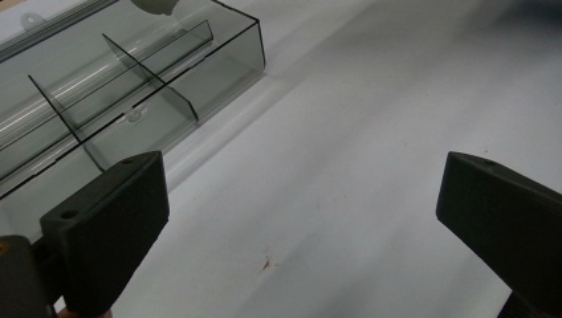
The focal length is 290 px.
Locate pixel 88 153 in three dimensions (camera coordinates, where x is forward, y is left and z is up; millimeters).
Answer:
(168, 113, 4)

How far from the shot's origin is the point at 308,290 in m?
0.132

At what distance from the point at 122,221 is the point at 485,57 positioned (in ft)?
0.782

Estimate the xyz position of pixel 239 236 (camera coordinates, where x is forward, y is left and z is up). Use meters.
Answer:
(0.149, 0.022, -0.040)

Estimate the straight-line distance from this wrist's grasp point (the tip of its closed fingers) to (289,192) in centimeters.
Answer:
5.0

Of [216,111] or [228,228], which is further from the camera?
[216,111]

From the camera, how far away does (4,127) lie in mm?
207

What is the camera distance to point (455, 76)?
0.193m

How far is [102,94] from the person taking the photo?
0.216 m

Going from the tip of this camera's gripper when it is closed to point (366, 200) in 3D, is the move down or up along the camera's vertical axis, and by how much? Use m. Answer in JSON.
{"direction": "down", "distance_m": 0.020}

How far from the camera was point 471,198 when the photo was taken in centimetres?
7.7

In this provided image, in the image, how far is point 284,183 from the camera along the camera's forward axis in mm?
162

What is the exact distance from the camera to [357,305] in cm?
12.6

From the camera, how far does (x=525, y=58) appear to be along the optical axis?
0.638ft

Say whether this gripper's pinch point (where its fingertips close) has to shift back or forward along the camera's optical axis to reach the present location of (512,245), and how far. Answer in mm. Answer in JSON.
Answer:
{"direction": "back", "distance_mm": 44}

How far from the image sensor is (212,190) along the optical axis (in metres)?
0.165

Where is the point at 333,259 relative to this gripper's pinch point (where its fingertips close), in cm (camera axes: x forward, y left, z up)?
(2.6, -1.5, -4.6)

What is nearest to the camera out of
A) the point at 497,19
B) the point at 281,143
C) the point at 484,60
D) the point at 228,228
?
the point at 228,228

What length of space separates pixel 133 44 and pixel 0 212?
0.503 feet

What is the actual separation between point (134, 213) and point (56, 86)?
0.688 ft

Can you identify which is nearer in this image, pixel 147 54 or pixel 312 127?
pixel 312 127

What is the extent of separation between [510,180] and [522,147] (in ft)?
0.403

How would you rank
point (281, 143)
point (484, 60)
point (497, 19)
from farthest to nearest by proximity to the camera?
point (497, 19), point (484, 60), point (281, 143)

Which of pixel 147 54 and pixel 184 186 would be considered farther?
pixel 147 54

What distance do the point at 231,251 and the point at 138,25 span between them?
0.675 feet

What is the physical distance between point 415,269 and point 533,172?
0.086m

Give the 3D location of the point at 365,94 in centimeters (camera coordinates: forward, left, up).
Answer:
(19.2, -5.6, 4.3)
